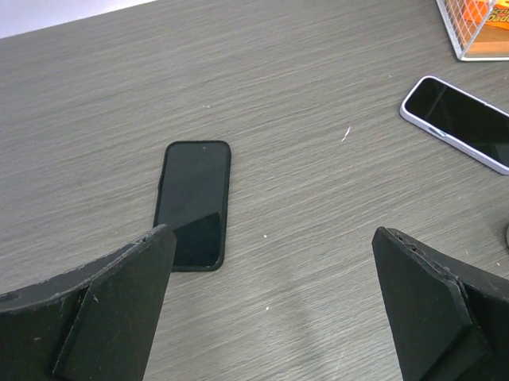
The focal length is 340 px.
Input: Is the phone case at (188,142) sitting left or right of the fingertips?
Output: left
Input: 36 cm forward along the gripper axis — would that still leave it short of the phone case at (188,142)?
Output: No
